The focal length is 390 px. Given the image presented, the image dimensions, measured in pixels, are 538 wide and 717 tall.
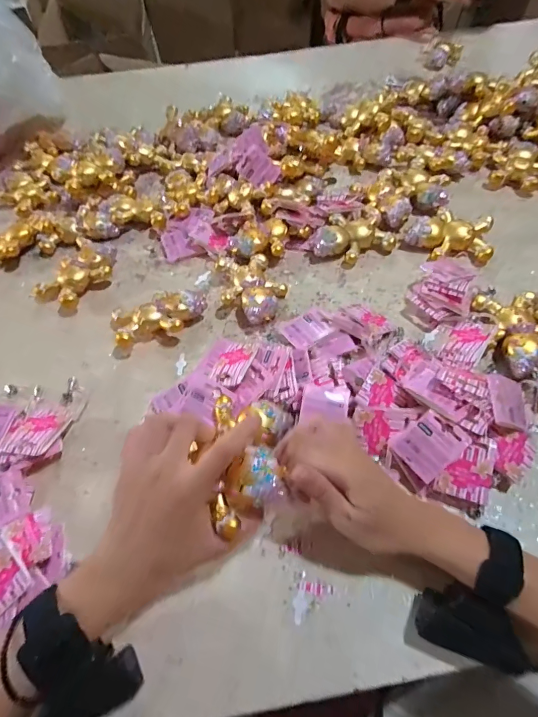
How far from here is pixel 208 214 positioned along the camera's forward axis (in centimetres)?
58.6

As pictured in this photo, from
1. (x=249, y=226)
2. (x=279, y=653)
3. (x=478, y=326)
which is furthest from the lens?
(x=249, y=226)

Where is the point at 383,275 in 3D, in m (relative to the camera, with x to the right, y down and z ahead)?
(0.152, -0.110, 0.516)

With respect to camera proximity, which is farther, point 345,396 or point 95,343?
point 95,343

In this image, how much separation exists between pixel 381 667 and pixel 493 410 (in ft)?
0.75

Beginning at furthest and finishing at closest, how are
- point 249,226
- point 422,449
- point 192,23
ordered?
point 192,23
point 249,226
point 422,449

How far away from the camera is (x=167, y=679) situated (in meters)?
0.30

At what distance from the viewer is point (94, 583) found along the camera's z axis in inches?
10.70

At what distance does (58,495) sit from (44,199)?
47.8 centimetres

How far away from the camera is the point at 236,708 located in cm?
28.6

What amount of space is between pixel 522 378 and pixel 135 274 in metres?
0.49

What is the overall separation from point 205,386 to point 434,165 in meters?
0.51

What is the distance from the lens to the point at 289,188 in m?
0.59

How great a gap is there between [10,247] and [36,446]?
31.9cm

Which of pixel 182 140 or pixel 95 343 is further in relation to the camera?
pixel 182 140

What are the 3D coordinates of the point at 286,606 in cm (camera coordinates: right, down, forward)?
(1.5, 20.4, 31.9)

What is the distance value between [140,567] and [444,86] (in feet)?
2.86

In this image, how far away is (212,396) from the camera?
40.1cm

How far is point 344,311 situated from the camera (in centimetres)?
45.7

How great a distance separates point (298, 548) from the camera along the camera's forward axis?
1.122ft

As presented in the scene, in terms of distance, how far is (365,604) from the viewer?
319 mm

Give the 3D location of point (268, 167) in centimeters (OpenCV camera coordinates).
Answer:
(0.0, -28.5, 58.0)

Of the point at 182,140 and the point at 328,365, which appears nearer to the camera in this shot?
the point at 328,365
